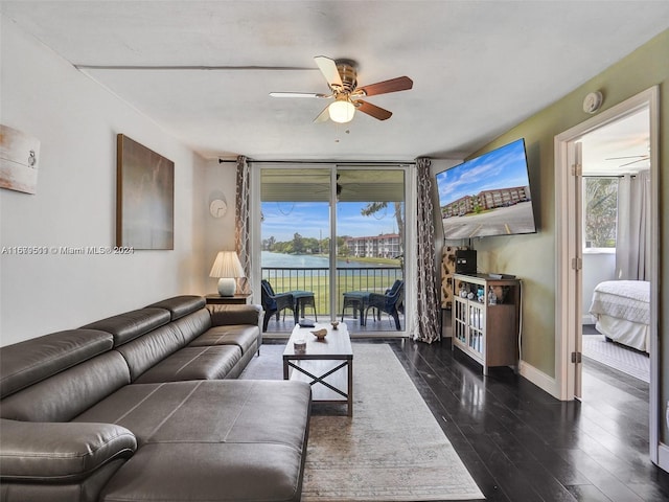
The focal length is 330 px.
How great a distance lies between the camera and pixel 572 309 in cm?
283

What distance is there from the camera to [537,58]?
216 cm

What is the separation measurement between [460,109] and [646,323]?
327 centimetres

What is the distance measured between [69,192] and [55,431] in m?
1.66

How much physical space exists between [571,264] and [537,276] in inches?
14.7

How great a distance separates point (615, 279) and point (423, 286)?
3.35m

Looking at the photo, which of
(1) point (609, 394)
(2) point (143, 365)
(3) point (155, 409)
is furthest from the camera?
(1) point (609, 394)

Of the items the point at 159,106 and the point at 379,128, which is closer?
the point at 159,106

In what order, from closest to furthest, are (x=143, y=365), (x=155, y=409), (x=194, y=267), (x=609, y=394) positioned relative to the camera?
(x=155, y=409) < (x=143, y=365) < (x=609, y=394) < (x=194, y=267)

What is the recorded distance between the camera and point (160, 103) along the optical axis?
285 centimetres

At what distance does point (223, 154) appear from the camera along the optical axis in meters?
4.49

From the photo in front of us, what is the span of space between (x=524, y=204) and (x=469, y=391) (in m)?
1.77

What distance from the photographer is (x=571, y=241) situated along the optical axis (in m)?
2.82

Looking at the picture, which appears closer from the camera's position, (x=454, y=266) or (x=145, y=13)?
(x=145, y=13)

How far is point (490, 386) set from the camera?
3092mm

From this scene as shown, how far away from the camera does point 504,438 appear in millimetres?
2219

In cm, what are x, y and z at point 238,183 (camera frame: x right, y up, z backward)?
(-132, 93, -459)

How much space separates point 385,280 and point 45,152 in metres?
4.13

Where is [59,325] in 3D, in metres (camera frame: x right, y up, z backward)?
(-1.76, -0.48, -2.12)

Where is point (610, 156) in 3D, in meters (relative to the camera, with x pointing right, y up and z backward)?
(3.67, 1.26, -4.42)

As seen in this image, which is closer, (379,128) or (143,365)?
(143,365)

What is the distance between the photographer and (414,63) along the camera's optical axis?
88.1 inches

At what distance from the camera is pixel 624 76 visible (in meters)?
2.20
